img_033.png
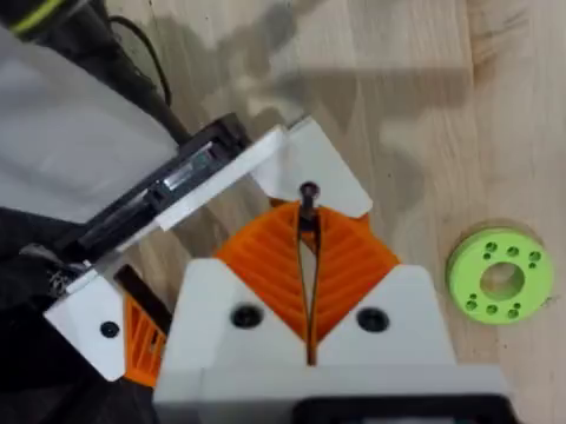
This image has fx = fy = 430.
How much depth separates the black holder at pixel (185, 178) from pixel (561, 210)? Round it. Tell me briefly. My estimate is 0.17 m.
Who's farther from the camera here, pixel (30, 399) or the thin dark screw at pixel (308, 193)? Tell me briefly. Pixel (30, 399) lies farther out.
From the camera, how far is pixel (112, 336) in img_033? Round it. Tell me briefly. 0.23 m.
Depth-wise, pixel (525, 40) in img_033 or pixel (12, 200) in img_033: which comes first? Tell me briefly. It's pixel (12, 200) in img_033.
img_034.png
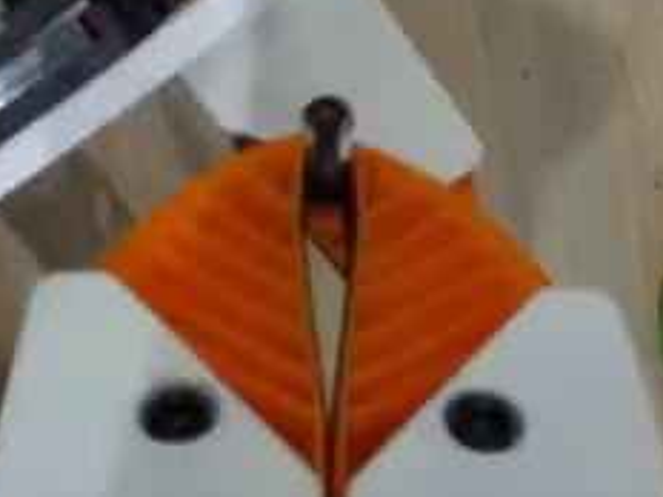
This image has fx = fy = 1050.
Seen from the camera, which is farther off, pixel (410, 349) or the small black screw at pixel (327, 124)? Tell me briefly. The more distant is the small black screw at pixel (327, 124).
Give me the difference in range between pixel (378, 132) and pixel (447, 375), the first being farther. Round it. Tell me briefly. Close to 0.05 m.
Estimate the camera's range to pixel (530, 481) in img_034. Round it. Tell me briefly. 0.13 m.
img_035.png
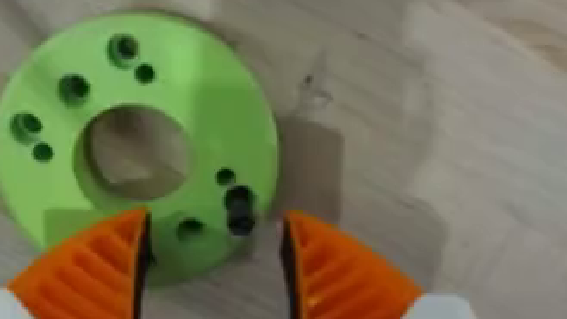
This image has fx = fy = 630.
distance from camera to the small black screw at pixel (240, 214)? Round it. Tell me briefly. I'd estimate 0.20 m.
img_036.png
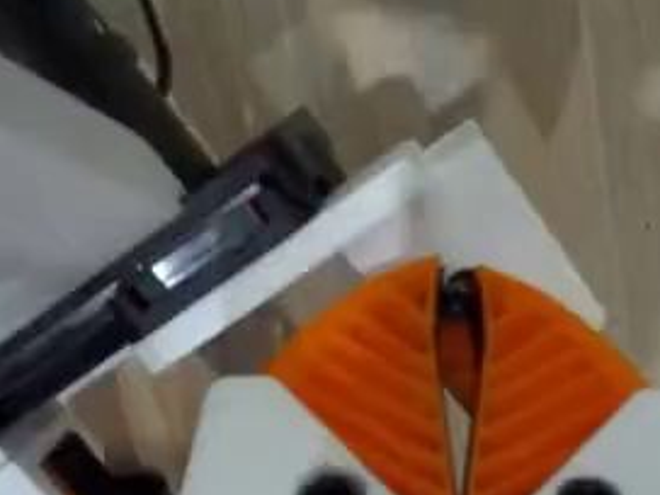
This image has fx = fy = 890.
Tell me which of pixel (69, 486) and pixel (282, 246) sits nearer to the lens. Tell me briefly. Pixel (282, 246) is closer.
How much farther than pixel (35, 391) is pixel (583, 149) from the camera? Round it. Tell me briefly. By about 0.14 m.
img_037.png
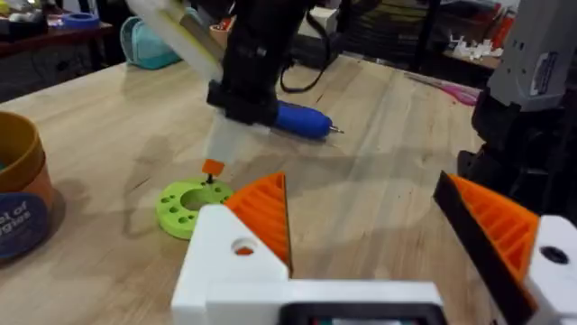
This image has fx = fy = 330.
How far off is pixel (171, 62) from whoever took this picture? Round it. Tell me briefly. 0.74 m or so.
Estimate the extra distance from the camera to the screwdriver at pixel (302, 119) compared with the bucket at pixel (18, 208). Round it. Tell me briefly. Around 0.26 m, I think.
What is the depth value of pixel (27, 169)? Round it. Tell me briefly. It's about 0.28 m away.
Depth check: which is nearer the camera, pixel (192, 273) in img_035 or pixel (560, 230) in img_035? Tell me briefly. Going with pixel (192, 273) in img_035.
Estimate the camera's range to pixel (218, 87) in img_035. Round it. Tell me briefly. Maybe 0.18 m.
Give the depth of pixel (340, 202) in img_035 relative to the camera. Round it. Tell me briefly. Roughly 0.22 m.
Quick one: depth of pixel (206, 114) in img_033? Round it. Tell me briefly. It's about 0.38 m away.
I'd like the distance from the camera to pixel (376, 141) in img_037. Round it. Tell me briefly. The camera is 0.57 m from pixel (376, 141) in img_037.
